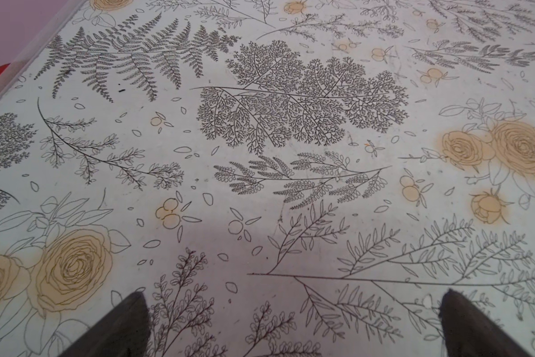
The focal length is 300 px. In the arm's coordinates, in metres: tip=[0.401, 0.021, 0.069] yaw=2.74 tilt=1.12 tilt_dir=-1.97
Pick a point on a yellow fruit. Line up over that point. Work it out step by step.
Yellow fruit: at (410, 193)
Spot straight below the gripper: (296, 335)
Error right in the image ~ 0.071 m
Error up in the image ~ 0.069 m
Image right, in the arm's axes = (cos(yaw), sin(yaw)) = (cos(2.74), sin(2.74)) = (-0.920, 0.391)
Image up, in the arm's axes = (-sin(yaw), cos(yaw)) = (-0.391, -0.920)
Move = error right * image right + error up * image up = 0.071 * (-0.920, 0.391) + 0.069 * (-0.391, -0.920) = (-0.092, -0.036) m
Target = tip + move = (0.401, 0.021) + (-0.092, -0.036) = (0.309, -0.015) m
Distance to move = sqrt((-0.092)**2 + (-0.036)**2) = 0.099 m
Lined up before the move (within 0.02 m)? 0.099 >= 0.02, so no
